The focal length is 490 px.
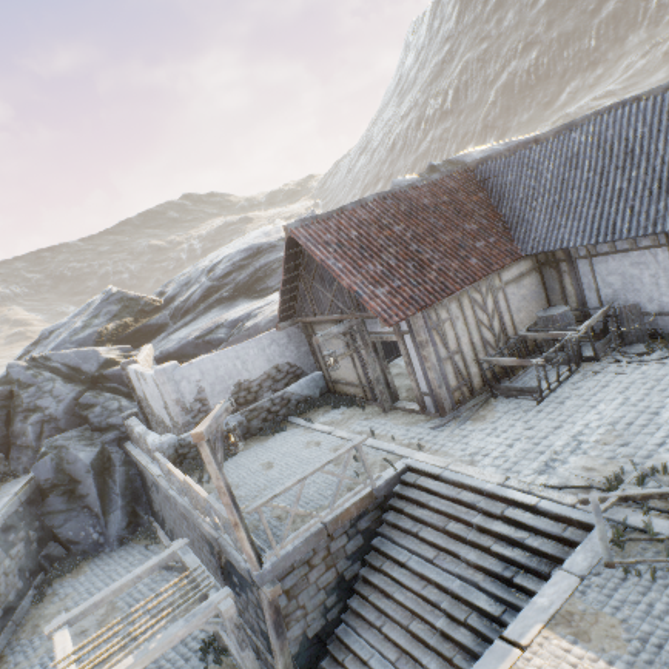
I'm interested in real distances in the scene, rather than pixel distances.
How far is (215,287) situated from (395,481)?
21757mm

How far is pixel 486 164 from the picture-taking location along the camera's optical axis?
54.9 ft

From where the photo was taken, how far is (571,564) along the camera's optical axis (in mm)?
7157

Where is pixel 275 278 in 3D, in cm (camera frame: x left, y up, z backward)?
(360, 342, -2958)

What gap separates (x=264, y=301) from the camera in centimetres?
2624

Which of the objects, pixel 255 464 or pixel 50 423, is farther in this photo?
pixel 50 423

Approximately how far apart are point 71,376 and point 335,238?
1632 centimetres

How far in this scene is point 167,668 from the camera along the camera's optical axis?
1249 cm

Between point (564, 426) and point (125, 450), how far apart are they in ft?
57.5

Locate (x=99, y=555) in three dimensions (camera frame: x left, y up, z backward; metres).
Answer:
(9.24, -8.65, -19.34)

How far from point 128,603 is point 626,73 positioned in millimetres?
85074

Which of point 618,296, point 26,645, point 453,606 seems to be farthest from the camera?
point 26,645

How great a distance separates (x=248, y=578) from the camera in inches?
384

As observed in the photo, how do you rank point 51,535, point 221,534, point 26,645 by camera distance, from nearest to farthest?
1. point 221,534
2. point 26,645
3. point 51,535

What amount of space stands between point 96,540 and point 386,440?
45.7ft

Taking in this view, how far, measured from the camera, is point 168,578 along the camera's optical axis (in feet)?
53.2

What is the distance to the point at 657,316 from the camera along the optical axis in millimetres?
13012

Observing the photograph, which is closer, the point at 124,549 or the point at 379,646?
the point at 379,646

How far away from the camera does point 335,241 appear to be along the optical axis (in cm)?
1345

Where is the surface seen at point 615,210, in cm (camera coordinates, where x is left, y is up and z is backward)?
(-698, 310, -1234)

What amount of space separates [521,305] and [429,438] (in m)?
5.20

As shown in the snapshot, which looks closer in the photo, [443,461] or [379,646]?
[379,646]

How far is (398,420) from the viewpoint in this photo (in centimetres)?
1380
